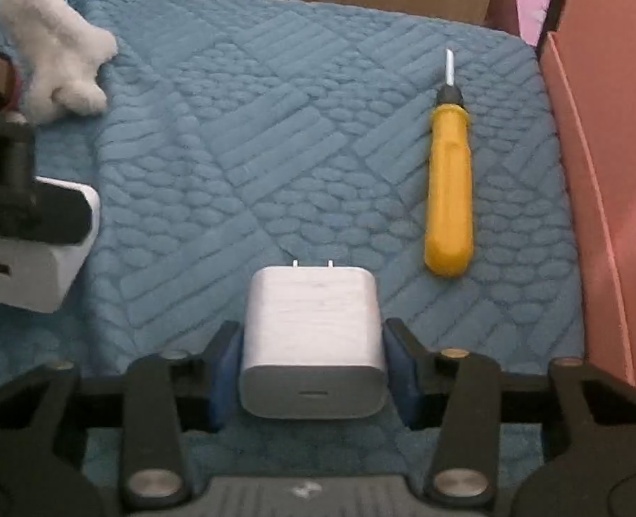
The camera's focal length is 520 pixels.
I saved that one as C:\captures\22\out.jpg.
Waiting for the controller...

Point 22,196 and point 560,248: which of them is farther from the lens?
point 560,248
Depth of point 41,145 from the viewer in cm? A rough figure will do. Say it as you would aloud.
twenty-five centimetres
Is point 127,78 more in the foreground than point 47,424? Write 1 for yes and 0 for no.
0
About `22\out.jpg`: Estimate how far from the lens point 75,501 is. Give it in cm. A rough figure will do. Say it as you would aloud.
five centimetres
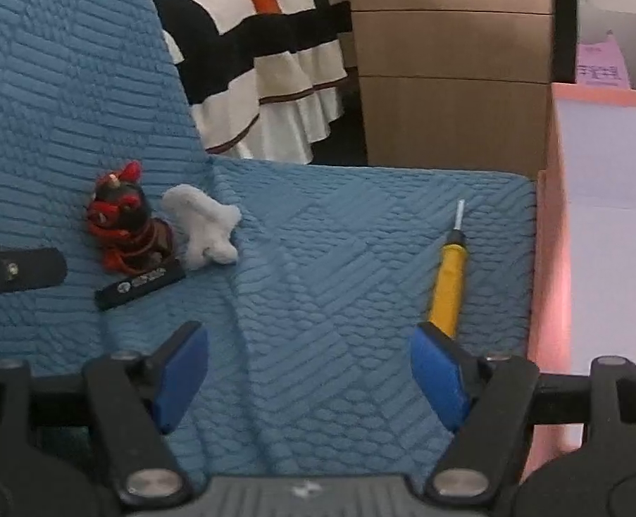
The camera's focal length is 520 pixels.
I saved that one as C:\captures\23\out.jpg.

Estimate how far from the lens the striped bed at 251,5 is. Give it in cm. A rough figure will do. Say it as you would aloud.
seventy-six centimetres
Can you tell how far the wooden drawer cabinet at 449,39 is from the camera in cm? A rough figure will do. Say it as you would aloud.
ninety-four centimetres
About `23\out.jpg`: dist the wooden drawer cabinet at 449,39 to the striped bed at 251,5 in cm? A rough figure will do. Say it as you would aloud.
forty-one centimetres
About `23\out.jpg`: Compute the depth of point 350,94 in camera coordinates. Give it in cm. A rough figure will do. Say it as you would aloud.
one hundred seventeen centimetres
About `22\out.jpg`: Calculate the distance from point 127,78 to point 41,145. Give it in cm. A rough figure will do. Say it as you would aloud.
seven centimetres
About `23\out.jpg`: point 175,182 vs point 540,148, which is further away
point 540,148
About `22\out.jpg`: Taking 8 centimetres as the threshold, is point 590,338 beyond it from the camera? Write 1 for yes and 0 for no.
1
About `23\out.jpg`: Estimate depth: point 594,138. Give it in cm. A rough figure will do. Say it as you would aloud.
forty centimetres
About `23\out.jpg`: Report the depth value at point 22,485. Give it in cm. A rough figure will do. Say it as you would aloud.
five centimetres
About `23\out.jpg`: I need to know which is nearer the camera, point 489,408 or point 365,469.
point 489,408
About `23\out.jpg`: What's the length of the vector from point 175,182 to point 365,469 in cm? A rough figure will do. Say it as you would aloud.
thirty-eight centimetres
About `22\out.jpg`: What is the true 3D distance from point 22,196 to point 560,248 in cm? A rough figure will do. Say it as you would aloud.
twenty-one centimetres
